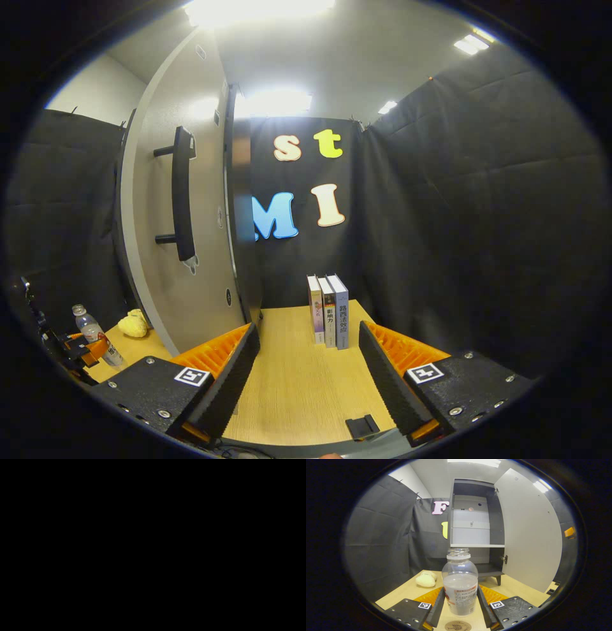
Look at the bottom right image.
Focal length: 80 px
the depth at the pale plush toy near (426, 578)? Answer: It's about 0.465 m away.
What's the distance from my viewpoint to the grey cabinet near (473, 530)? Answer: About 0.728 m from the camera.
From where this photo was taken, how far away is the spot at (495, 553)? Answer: Close to 0.582 m.
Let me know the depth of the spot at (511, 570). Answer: Close to 0.352 m.
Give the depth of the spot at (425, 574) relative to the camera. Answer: Around 0.513 m.
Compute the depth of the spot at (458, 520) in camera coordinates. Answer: The spot at (458, 520) sits about 0.720 m away.
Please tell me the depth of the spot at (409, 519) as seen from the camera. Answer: Approximately 0.987 m.
